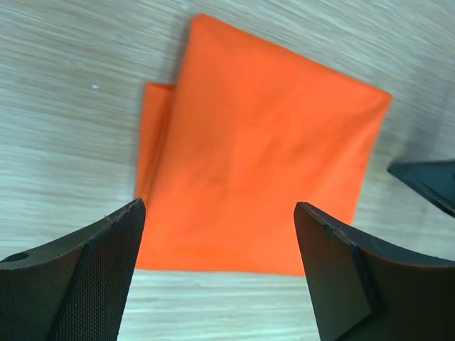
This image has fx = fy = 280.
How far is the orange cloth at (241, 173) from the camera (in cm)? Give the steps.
Actual size ≈ 21.5 cm
Endpoints: (210, 271), (283, 48)
Size in the image = √((283 − 210)² + (271 − 48)²) = 235 px
Depth = focal length × actual size ÷ size in the image = 280 × 21.5 ÷ 235 = 25.6 cm
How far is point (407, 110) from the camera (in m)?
0.336
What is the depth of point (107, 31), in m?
0.210
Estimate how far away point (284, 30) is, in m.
0.260
